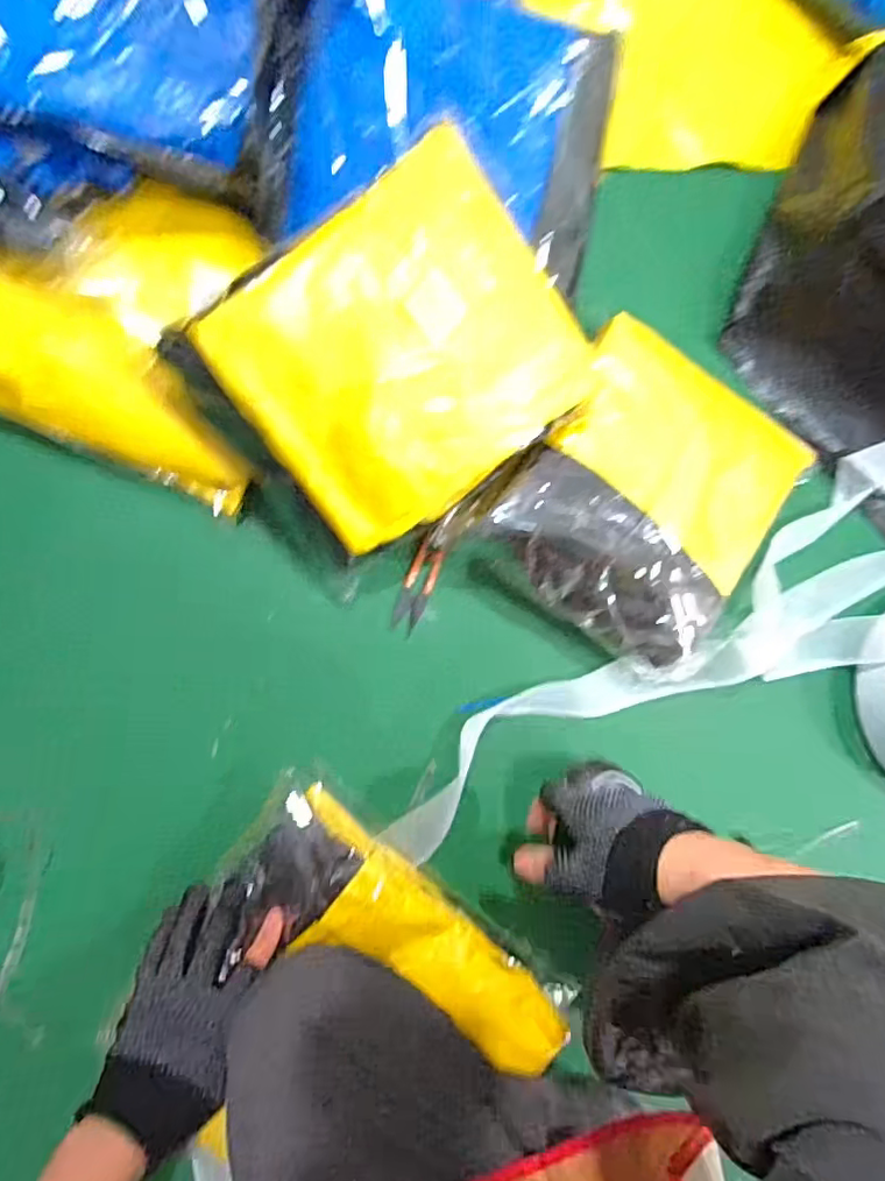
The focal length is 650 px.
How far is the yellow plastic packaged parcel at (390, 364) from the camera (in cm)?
49.9
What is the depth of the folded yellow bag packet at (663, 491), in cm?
58.8
